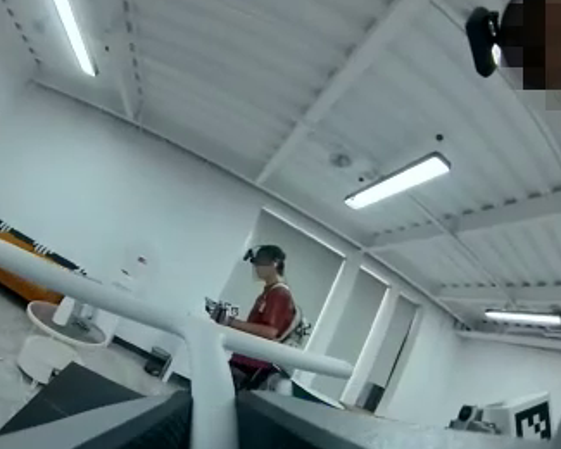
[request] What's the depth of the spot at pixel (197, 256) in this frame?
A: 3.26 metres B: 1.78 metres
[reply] A: 3.26 metres
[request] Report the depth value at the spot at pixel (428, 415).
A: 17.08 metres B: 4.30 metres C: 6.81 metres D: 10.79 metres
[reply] B: 4.30 metres
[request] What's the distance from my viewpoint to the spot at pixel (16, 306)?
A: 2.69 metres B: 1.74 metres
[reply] B: 1.74 metres
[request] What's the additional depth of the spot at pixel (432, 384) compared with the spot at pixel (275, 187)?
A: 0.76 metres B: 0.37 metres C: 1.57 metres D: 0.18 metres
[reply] A: 0.76 metres
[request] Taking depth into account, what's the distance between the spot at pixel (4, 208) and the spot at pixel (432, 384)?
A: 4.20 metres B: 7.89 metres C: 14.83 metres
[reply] B: 7.89 metres
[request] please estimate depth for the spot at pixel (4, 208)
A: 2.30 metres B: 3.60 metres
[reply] A: 2.30 metres
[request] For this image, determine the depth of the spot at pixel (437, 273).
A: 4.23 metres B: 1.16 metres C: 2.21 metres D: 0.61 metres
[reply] A: 4.23 metres
